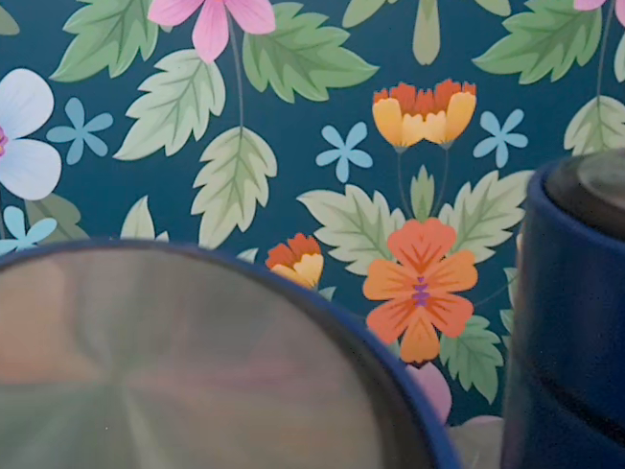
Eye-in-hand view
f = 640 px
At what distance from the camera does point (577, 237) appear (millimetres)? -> Around 121 mm.
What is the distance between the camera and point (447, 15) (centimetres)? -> Around 38.2 cm.
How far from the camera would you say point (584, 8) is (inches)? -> Around 16.2 in.
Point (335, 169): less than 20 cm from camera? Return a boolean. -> False
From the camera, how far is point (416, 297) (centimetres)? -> Around 43.4 cm.
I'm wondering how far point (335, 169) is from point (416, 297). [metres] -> Around 0.094 m.
